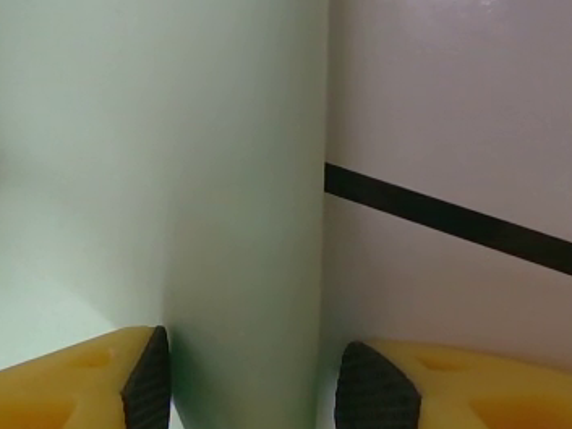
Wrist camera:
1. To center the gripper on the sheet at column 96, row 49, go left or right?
left
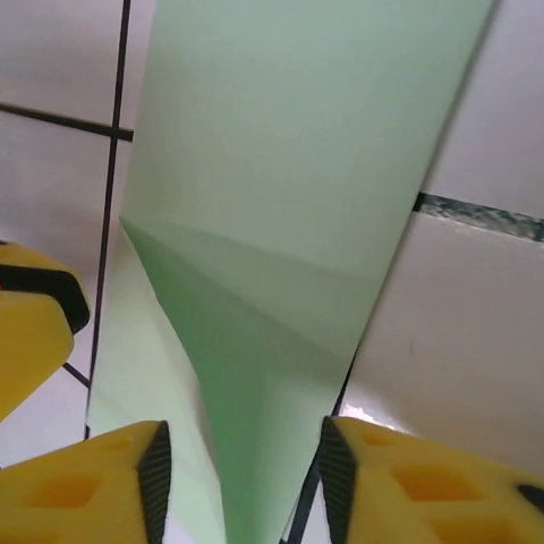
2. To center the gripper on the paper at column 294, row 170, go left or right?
right
